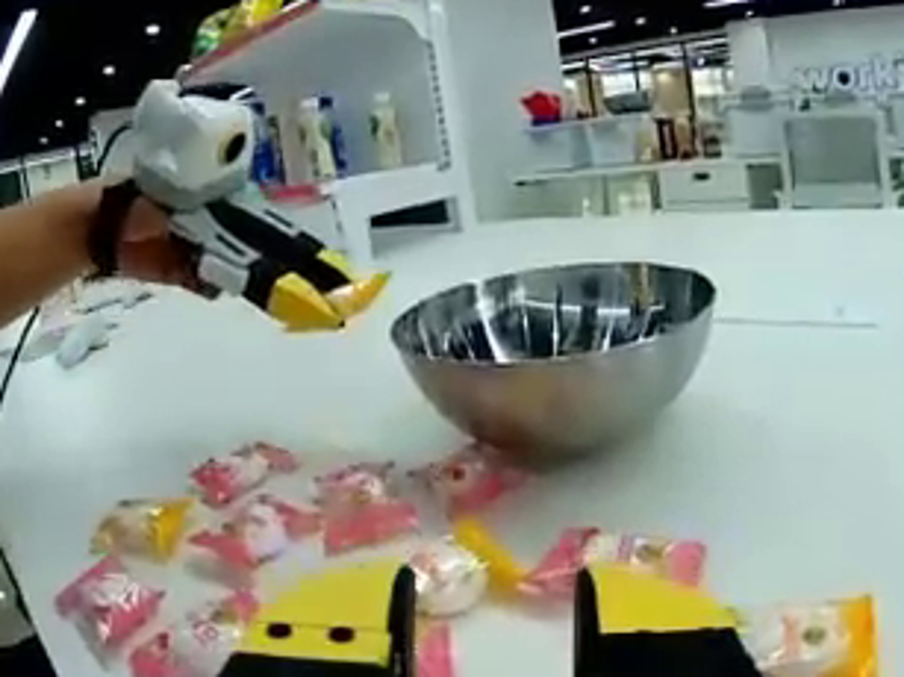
**Question:** Does the steel bowl fit in 10 cm of space side to side?
**Answer:** no

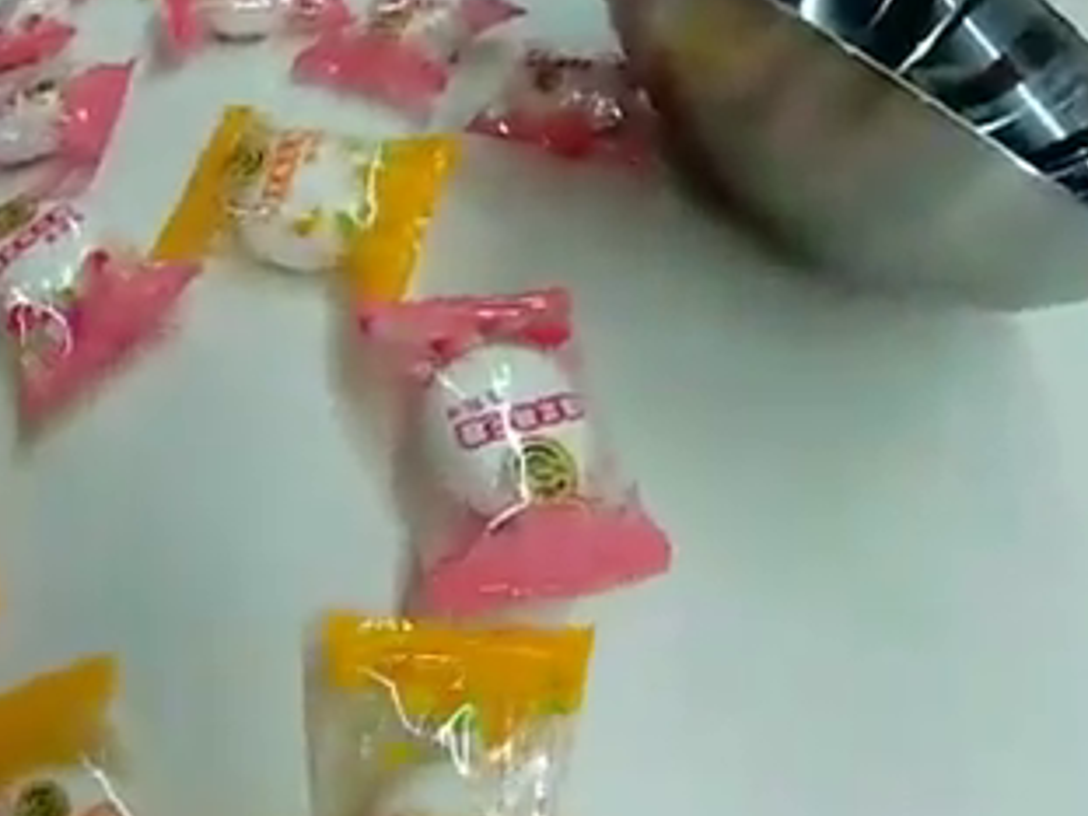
**Question:** Does the marshmallow near (509,439) fit in 2 cm of space side to side?
**Answer:** no

